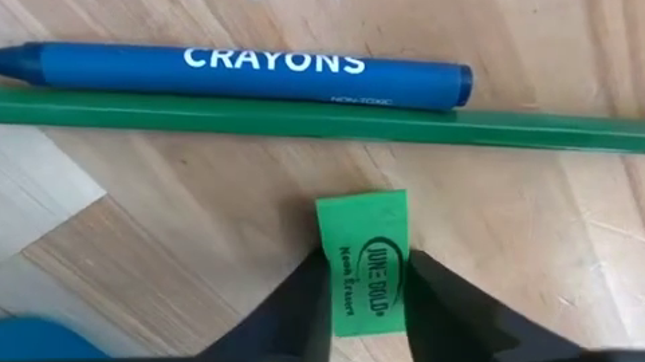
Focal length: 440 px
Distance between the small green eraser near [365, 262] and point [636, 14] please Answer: About 6.7 cm.
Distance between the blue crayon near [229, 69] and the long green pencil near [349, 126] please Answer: About 2.3 cm.
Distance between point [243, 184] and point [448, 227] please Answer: About 4.6 cm.
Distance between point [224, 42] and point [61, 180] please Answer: About 4.4 cm.
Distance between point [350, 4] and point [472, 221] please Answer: About 5.4 cm.
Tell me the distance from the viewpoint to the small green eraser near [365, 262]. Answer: About 9.4 cm.
